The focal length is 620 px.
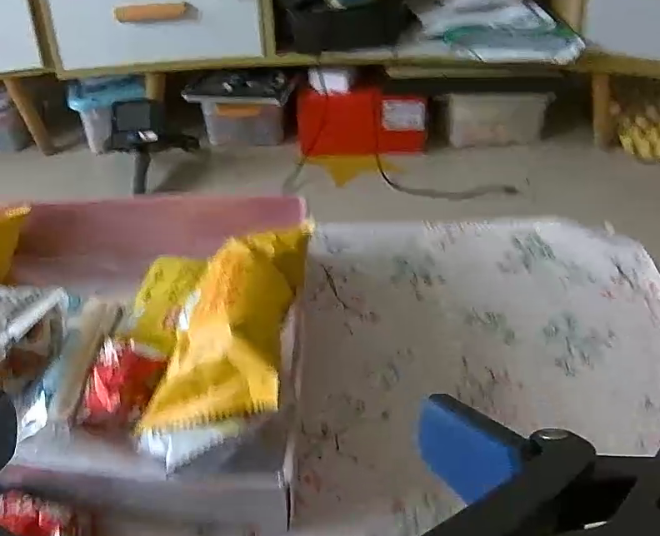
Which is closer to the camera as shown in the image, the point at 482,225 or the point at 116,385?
the point at 116,385

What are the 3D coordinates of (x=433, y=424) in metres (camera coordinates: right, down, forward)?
(0.022, 0.032, 0.125)

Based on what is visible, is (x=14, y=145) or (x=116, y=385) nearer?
(x=116, y=385)

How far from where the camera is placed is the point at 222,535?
0.250 m

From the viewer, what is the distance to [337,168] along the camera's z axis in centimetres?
109.0

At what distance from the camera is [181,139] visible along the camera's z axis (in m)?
1.066

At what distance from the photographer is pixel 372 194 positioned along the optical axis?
1.033 m

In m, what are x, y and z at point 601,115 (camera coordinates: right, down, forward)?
(0.540, -0.288, 1.106)

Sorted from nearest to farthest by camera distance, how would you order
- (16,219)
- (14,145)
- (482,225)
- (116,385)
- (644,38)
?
(116,385) < (16,219) < (482,225) < (644,38) < (14,145)

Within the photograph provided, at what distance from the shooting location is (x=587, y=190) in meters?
1.048

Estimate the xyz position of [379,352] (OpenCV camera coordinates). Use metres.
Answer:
(0.028, 0.046, 0.339)

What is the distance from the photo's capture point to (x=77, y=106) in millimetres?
1060

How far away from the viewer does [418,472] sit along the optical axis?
281 millimetres

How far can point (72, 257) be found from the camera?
39.1 centimetres

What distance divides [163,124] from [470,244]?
0.740m

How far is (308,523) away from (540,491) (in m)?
0.204

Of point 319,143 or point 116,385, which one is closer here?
point 116,385

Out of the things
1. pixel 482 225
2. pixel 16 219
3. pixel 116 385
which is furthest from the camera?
pixel 482 225

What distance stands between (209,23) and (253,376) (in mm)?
852

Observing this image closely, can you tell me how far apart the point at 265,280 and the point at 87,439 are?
0.115 meters

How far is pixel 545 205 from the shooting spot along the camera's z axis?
1013 mm

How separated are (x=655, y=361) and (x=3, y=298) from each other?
0.365 meters

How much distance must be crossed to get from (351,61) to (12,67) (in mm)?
608
